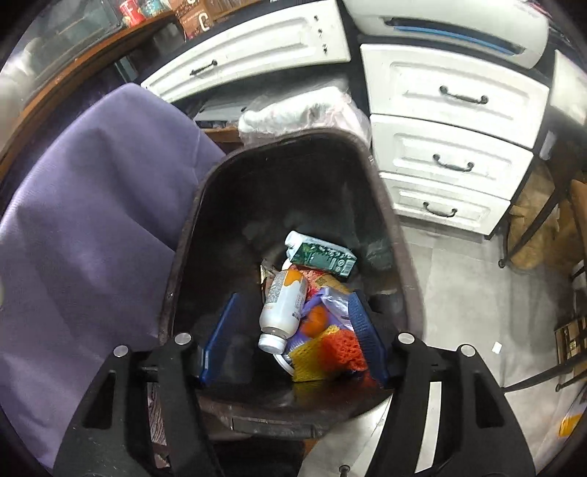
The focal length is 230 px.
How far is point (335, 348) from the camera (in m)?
0.270
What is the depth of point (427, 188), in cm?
53.3
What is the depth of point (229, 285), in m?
0.288
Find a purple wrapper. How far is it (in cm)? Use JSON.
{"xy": [330, 301], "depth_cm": 30.5}
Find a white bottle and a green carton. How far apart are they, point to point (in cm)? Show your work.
White bottle: at (283, 308), depth ≈ 32.5 cm
Green carton: at (323, 255), depth ≈ 39.7 cm
Offset in the image plane ≈ 10.1 cm
Depth offset = 39.7 − 32.5 = 7.2 cm
Total distance = √(offset in the image plane² + depth offset²) = √(10.1² + 7.2²) = 12.4 cm
